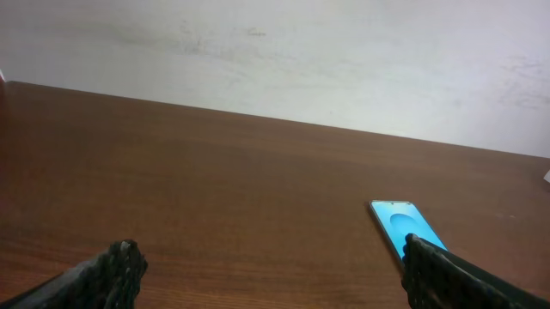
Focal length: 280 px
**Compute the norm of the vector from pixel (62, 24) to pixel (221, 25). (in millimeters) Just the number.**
308

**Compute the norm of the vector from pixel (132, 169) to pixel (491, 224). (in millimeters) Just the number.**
529

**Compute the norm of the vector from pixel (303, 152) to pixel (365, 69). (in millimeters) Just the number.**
221

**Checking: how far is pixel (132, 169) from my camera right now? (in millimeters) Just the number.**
393

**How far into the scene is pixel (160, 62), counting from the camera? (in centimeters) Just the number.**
56.5

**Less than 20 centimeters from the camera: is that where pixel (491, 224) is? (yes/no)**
no

